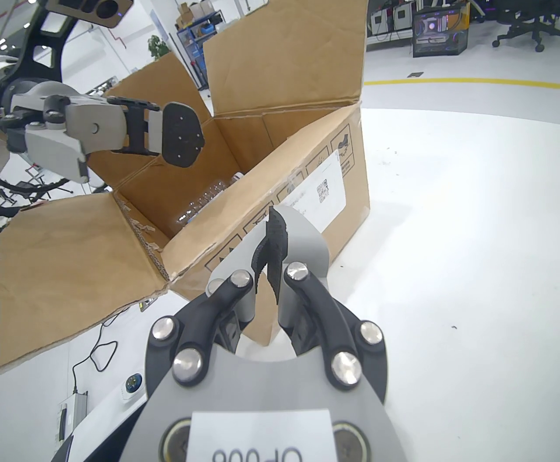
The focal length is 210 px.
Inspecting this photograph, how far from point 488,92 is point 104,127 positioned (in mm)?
2191

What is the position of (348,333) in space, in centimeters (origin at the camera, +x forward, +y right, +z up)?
(6.9, 2.6, -3.6)

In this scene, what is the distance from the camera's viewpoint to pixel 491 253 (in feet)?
0.69

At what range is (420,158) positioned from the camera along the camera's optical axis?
34.0 cm

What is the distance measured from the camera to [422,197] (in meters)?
0.29

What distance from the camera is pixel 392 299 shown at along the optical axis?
22.3 centimetres

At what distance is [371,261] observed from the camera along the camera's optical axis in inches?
10.27

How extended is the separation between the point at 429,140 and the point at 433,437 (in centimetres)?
41.3

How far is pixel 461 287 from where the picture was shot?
20.4 cm

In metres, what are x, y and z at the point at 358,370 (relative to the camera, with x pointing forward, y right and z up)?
(0.061, 0.026, -0.044)

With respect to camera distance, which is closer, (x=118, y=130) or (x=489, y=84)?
(x=118, y=130)

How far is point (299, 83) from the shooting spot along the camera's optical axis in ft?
0.78

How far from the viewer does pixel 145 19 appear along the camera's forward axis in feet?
15.05

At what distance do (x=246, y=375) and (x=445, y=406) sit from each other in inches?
8.16

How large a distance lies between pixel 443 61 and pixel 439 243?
2.67 metres

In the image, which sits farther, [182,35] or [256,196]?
[182,35]

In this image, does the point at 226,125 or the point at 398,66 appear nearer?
the point at 226,125

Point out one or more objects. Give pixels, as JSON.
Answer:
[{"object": "bottle", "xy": [204, 202]}]
